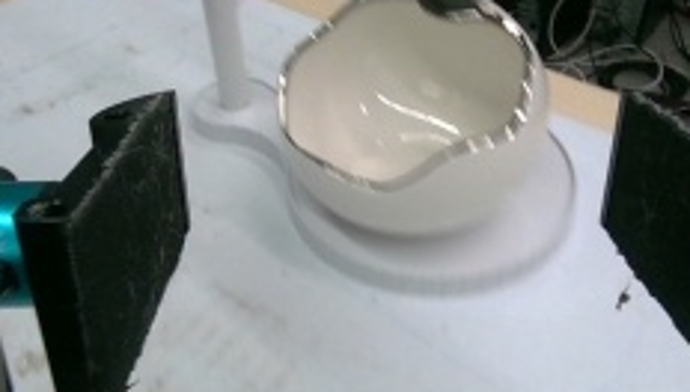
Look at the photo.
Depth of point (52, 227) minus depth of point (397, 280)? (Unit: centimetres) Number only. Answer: -25.5
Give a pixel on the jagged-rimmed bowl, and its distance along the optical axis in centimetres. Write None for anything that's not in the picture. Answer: (408, 117), 36.9 centimetres
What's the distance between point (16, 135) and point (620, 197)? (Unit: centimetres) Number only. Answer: 42.9
